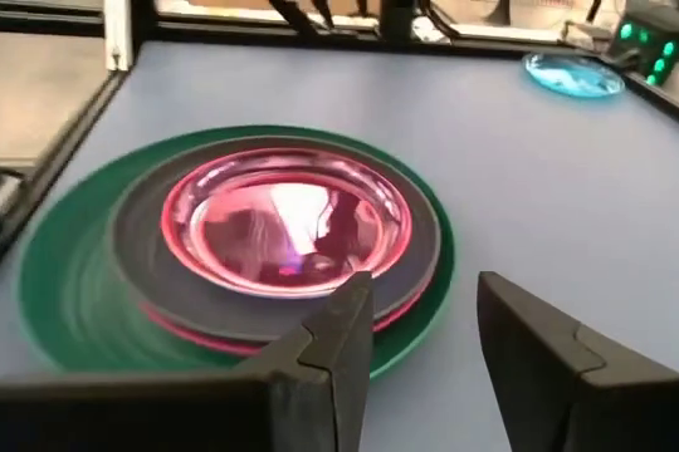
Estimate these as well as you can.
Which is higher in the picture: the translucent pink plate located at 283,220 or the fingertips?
the translucent pink plate located at 283,220

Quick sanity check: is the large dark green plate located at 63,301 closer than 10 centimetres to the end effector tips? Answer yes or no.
no

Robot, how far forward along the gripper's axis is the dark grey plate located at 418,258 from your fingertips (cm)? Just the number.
13.6

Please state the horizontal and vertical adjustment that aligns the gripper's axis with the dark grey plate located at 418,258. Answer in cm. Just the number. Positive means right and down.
(0.7, 5.2)

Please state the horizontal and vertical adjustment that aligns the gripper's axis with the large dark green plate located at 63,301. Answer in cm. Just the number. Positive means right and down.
(-18.1, 5.5)

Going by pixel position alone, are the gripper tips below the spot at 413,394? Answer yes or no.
no

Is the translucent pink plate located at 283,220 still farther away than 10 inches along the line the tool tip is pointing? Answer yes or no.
no

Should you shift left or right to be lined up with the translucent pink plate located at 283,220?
left

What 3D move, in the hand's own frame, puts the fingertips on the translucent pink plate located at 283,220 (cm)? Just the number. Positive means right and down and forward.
(-8.2, 3.7, 16.2)

